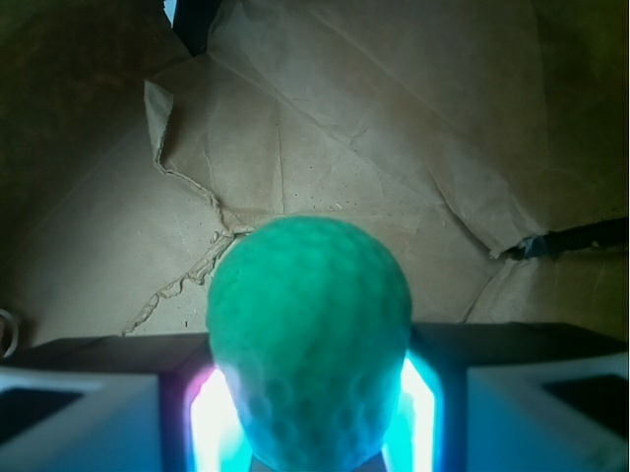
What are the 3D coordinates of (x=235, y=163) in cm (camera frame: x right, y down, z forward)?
(-2.6, -3.2, 13.4)

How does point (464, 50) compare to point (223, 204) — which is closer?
point (464, 50)

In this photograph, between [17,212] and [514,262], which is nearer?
[514,262]

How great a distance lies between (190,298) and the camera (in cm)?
12.7

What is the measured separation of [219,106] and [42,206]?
0.291 feet

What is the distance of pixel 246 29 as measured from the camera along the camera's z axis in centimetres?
12.9

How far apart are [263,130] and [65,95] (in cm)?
8.3

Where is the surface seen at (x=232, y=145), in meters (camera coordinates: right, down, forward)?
(-0.027, -0.040, 0.136)

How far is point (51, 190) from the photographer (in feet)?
0.44

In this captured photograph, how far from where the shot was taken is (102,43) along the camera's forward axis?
12.4cm

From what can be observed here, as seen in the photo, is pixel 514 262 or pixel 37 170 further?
pixel 37 170

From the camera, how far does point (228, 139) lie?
0.14 meters

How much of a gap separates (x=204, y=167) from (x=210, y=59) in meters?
0.06

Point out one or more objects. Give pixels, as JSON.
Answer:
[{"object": "green ball", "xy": [308, 344]}]

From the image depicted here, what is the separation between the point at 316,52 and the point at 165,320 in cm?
12.0

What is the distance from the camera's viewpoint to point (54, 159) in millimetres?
133

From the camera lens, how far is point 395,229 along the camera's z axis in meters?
0.12

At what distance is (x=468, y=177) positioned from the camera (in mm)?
112
